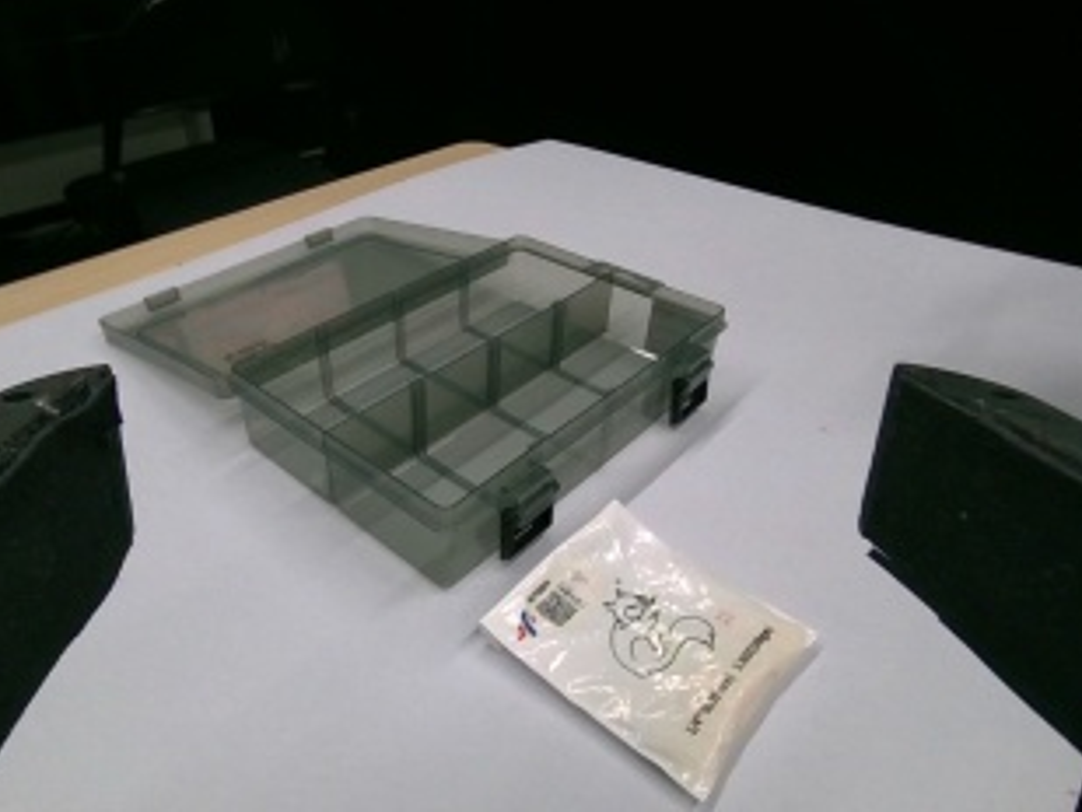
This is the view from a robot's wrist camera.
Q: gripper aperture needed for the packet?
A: 3 in.
